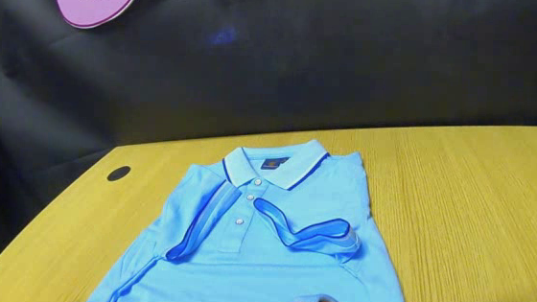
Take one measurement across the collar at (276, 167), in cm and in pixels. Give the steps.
Real size ≈ 14.9 cm
Edge pixels: (225, 172), (319, 163)
Size in the image = √((319 − 225)² + (172 − 163)²) = 94 px
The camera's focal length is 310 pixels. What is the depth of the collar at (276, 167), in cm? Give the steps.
Distance = focal length × real size / size in the image = 310 × 14.9 / 94 = 49.1 cm
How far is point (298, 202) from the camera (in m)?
0.389
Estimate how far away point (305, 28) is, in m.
0.437
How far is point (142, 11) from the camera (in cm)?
41.3
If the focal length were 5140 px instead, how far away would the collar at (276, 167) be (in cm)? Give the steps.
Distance = focal length × real size / size in the image = 5140 × 14.9 / 94 = 814.7 cm
